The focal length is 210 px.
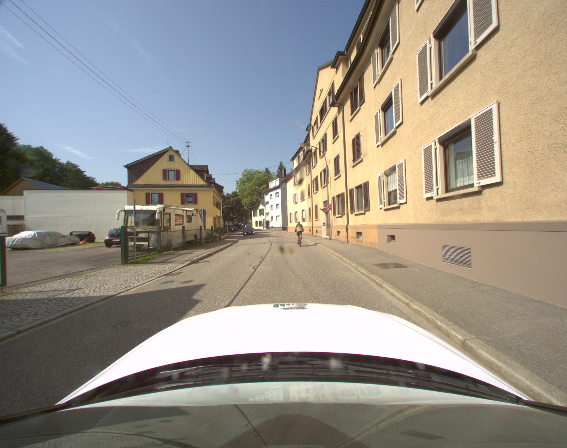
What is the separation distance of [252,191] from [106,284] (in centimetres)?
7394

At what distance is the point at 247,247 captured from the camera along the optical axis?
51.0 ft

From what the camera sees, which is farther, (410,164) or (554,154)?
(410,164)

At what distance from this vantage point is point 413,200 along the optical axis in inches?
278

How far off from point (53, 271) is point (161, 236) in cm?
450

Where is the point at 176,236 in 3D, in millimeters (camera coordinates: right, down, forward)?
(-8269, 1038, 15850)

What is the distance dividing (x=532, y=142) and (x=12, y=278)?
13.7 m

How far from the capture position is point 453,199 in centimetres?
529

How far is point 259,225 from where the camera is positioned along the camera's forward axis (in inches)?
2418

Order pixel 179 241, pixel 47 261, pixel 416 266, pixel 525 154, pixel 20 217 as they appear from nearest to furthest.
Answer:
pixel 525 154
pixel 416 266
pixel 47 261
pixel 179 241
pixel 20 217

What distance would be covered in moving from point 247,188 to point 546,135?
75.8 metres

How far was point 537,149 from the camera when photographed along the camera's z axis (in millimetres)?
3414

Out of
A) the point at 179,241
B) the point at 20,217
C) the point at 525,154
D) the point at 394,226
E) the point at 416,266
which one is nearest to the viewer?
the point at 525,154

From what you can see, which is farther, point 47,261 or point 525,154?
point 47,261

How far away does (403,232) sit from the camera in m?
7.71

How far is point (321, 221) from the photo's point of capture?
2072 centimetres

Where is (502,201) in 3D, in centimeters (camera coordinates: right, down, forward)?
(408, -40, 403)

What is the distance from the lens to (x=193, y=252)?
1264 cm

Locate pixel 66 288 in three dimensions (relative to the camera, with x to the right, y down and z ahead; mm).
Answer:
(-6290, 1846, 6043)

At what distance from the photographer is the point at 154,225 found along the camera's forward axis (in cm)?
1606

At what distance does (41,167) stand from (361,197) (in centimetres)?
9842

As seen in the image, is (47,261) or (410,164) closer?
(410,164)

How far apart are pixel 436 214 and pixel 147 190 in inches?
1040
